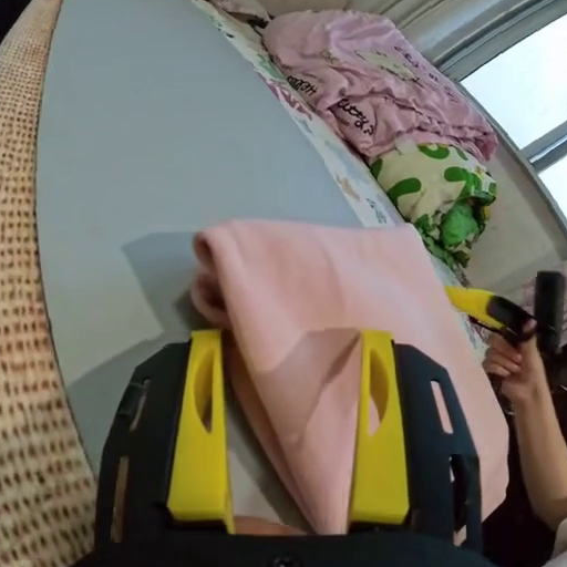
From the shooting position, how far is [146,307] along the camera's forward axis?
20.6 centimetres

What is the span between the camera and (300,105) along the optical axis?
1.079 metres

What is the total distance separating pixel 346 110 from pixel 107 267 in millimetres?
1351

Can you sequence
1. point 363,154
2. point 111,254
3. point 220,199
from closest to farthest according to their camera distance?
point 111,254, point 220,199, point 363,154

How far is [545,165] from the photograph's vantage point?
1.818 metres

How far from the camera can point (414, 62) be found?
59.09 inches

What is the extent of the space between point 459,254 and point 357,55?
127.9cm

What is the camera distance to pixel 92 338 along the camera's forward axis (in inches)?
6.53

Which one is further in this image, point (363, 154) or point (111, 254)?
point (363, 154)

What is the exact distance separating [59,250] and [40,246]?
14mm

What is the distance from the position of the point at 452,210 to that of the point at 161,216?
1.565 meters

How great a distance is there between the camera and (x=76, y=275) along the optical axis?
0.180m

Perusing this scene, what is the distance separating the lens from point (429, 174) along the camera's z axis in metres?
1.250

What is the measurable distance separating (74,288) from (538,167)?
284.8 centimetres

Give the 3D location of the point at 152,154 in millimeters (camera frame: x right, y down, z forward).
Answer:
(-137, -139, 301)

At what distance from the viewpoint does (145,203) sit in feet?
0.848

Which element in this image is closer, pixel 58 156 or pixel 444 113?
pixel 58 156

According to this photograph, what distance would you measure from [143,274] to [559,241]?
2395 millimetres

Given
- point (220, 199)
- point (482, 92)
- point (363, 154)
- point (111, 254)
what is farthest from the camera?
point (482, 92)

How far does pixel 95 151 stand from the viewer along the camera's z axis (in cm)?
24.8

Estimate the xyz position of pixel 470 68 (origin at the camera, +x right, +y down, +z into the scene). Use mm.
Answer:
(1631, -1998, 2142)

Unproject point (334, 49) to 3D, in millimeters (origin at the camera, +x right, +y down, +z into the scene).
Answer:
(244, -1182, 1318)

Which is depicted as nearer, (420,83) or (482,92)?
(420,83)
